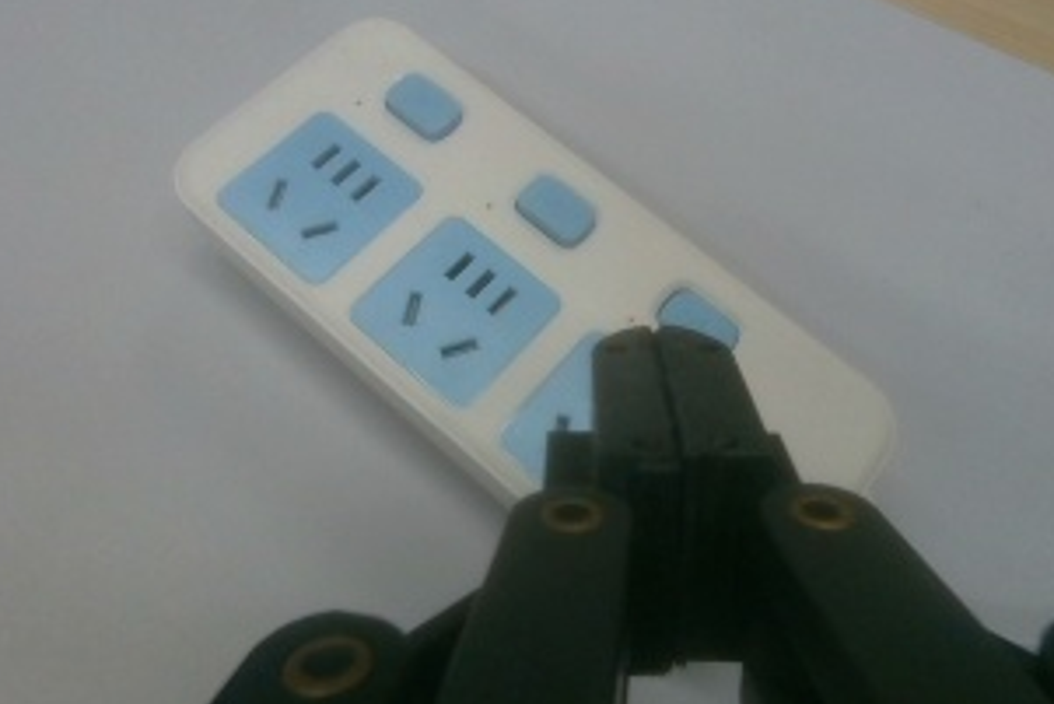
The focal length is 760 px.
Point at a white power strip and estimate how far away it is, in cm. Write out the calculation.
Pixel: (421, 271)
Edges: (433, 439), (625, 193)
Apparent size = sqrt((625 - 433)**2 + (439 - 193)**2) = 312 px
True size ~ 7.2 cm
Depth = focal length * true size / apparent size = 760 * 7.2 / 312 = 17.5 cm
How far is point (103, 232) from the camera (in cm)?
19.5
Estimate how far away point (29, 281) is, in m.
0.189
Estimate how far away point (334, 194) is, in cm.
17.2
